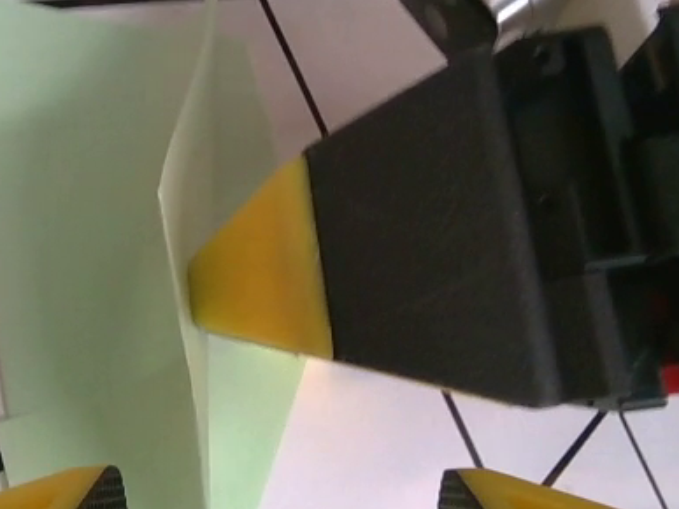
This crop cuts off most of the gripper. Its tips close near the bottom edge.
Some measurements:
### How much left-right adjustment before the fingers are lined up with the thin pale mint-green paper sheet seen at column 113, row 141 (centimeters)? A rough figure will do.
left: 4

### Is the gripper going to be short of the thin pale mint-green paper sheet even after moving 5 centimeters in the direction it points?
Yes

